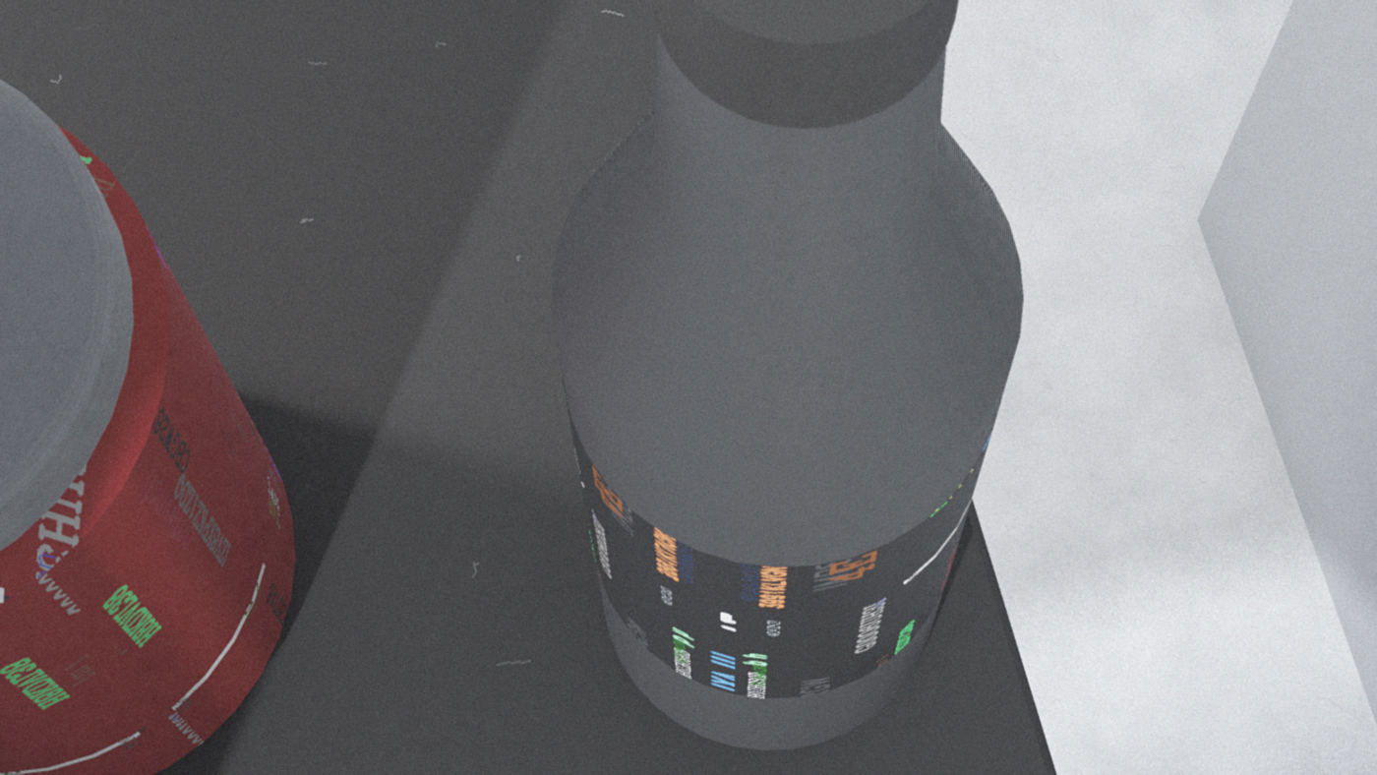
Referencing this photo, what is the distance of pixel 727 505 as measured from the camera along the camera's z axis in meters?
0.303

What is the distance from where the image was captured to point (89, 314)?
1.049 feet

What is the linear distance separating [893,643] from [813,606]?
0.047m

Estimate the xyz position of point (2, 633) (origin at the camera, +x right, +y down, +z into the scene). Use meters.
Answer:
(-0.094, 0.034, 0.337)

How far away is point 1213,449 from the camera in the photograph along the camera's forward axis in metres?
1.309

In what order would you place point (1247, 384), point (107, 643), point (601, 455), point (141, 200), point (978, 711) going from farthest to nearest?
point (1247, 384), point (141, 200), point (978, 711), point (107, 643), point (601, 455)

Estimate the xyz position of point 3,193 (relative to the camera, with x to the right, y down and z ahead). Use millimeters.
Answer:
(-91, -26, 326)

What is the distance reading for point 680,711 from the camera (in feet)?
1.389

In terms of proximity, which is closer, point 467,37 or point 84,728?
point 84,728

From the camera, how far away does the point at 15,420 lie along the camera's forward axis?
0.315 metres

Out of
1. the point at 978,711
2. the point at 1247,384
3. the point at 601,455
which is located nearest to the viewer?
the point at 601,455

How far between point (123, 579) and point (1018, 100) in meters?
1.082

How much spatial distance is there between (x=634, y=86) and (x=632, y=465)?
183 mm

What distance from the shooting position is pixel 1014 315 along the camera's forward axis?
0.307 m

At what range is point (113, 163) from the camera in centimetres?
47.3

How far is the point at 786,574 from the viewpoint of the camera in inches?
12.88

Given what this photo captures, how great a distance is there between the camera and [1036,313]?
4.388 ft

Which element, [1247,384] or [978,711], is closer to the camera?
[978,711]

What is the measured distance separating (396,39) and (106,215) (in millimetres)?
161

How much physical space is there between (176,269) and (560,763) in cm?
12.0

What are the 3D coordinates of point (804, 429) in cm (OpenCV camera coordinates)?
(1.4, 0.5, 29.0)

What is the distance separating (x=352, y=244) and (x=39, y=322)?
15.0cm
